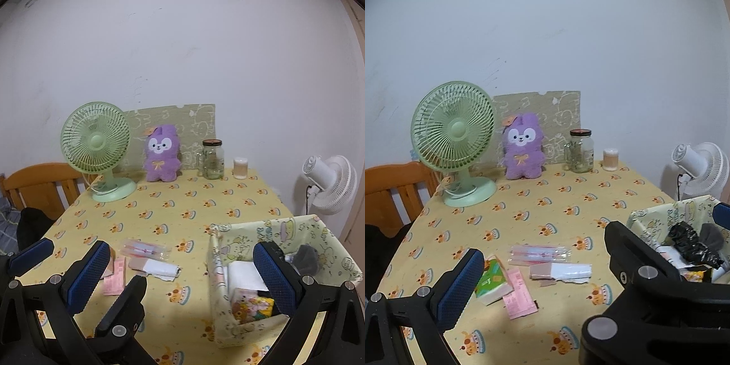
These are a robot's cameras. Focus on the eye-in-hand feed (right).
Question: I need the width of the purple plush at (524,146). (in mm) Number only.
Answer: 130

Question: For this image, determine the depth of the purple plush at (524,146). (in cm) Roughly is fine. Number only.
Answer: 60

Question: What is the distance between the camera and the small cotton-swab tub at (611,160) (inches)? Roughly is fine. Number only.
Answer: 26

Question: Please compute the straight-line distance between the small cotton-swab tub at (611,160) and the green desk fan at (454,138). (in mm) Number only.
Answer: 505

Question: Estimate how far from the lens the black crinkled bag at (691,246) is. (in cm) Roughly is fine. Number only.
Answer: 24

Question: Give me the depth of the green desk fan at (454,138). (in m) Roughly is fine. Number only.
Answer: 0.37

